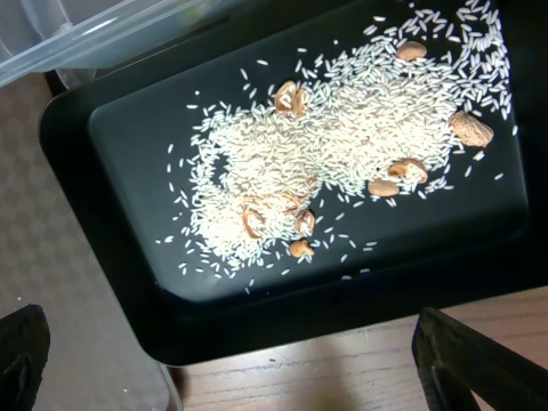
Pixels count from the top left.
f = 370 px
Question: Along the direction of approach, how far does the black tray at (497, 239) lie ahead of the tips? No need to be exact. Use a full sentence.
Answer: The axial distance from the jaws to the black tray at (497, 239) is 134 mm.

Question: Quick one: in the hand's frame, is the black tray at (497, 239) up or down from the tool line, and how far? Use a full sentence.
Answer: In the tool frame, the vertical correction needed to align with the black tray at (497, 239) is 47 mm down.

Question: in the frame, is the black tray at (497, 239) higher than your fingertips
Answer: Yes.

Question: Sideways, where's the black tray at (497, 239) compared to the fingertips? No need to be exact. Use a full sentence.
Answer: The arm's lateral step to align the jaws with the black tray at (497, 239) is 173 mm to the right.

